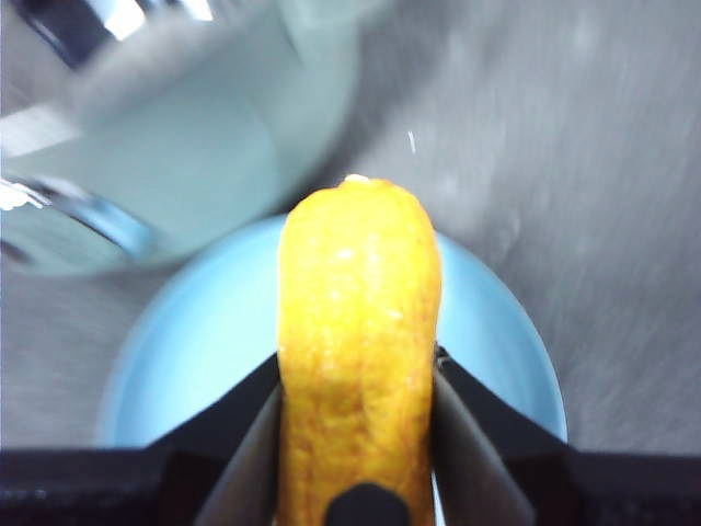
I want to know how far the spot at pixel (176,324) is from the camera. I need it in centimetres. Digits only.
Answer:
24.8
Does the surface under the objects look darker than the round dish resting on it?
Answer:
Yes, it's darker
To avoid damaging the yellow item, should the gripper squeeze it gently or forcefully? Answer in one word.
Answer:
Gently
how far away is the spot at pixel (121,362) from the camera in this shot
I need it in centimetres. Digits only.
Answer:
26.2
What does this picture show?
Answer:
A gripper holds a yellow corn cob above a light-blue plate on a grey surface, with a blurry pale-green pot-like object at the upper left.
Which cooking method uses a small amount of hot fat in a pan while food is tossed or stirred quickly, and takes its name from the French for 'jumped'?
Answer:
Sautéing
If I drew a straight line from the plate at (165,363) to the corn at (356,351), how long would it be (centimetres)? Digits only.
Answer:
18.2
Which is farther out, the corn at (356,351) or the plate at (165,363)?
Answer:
plate
